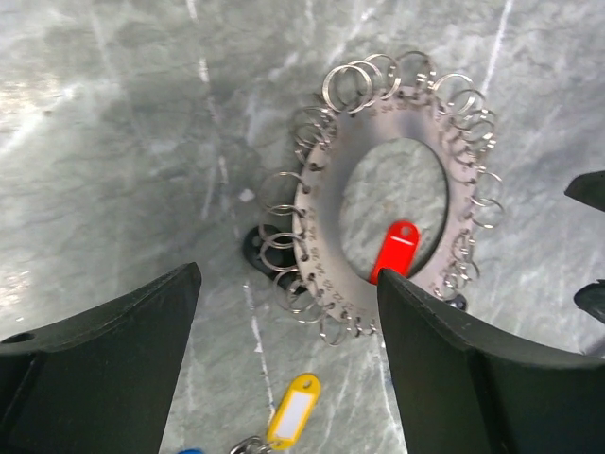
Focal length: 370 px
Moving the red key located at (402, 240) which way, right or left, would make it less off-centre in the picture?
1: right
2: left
2
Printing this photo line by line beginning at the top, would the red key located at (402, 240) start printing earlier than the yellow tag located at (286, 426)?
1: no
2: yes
2
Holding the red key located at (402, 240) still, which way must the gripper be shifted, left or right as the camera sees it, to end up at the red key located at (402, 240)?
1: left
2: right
2
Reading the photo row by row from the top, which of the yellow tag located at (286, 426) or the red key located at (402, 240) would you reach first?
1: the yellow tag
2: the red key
2
